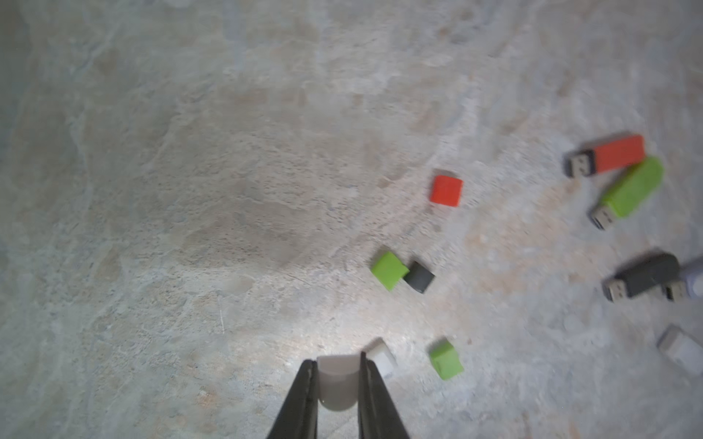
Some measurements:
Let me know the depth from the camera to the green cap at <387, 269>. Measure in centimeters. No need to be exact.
The green cap at <387, 269> sits about 15 centimeters away.
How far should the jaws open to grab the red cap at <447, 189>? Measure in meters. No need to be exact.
About 0.02 meters.
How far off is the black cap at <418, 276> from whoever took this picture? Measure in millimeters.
About 156 millimeters from the camera.
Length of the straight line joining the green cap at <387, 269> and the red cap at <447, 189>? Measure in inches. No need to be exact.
It's about 2 inches.
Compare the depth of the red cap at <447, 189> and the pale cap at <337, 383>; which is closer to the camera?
The pale cap, I think.
